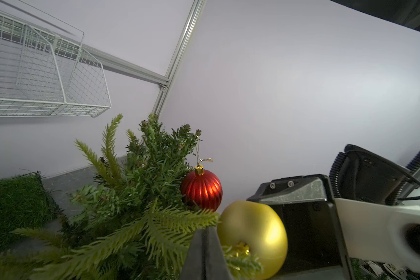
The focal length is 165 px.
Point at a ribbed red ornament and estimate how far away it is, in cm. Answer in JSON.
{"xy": [201, 188], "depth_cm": 19.6}
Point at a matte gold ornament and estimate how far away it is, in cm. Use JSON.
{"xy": [256, 236], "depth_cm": 10.6}
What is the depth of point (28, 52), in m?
0.360
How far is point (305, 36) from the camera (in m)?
0.648
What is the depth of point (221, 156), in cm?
80.7
